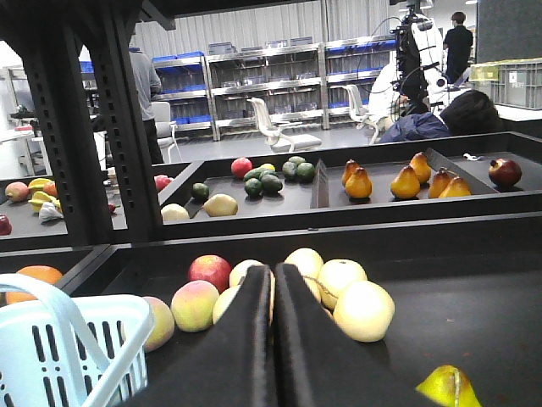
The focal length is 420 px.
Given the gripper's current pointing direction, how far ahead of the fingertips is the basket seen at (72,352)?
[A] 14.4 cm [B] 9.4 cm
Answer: A
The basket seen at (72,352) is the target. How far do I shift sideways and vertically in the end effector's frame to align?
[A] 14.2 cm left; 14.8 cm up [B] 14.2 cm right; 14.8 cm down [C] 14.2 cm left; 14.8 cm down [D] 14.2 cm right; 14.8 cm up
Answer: C
